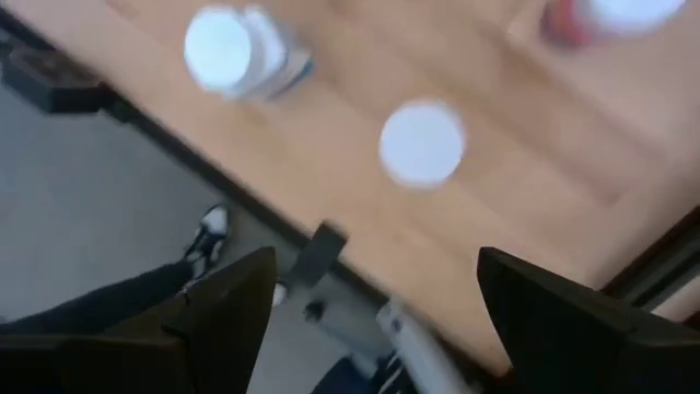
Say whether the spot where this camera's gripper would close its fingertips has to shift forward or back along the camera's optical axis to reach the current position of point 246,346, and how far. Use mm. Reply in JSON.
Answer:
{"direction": "back", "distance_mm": 25}

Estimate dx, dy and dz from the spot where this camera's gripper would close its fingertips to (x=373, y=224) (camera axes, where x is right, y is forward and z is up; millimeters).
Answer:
(9, 166, 0)

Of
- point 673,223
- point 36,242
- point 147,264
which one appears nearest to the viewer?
point 673,223

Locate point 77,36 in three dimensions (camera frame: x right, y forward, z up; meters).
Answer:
(-0.225, 0.293, 0.137)

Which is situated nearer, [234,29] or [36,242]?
[234,29]

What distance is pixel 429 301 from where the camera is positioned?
280mm

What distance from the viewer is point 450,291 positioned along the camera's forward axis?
0.274 meters

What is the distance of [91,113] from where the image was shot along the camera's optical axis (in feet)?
0.943

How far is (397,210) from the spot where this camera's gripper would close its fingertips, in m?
0.161

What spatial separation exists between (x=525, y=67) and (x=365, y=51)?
10.4 centimetres

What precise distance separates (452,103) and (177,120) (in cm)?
21.6

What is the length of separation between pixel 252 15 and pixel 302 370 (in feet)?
4.359

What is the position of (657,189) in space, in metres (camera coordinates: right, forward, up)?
(0.198, 0.226, 0.007)

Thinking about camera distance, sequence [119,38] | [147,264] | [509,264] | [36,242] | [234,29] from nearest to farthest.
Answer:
[509,264] → [234,29] → [119,38] → [147,264] → [36,242]

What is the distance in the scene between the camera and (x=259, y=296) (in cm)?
9.1

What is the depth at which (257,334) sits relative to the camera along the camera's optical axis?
9.0 cm

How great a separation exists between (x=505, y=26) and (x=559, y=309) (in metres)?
0.207

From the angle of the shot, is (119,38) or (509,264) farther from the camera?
(119,38)

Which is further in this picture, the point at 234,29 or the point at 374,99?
the point at 374,99

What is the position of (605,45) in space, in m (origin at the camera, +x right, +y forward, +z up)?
(0.155, 0.213, 0.094)

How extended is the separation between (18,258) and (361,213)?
2.054 m

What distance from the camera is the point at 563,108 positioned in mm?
226

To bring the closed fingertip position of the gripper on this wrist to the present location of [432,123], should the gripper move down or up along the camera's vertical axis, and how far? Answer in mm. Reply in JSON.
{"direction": "up", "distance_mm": 58}

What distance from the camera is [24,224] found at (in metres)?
1.563

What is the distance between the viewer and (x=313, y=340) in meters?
1.258

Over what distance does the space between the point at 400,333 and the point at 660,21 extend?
0.230m

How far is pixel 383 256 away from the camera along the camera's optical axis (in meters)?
0.279
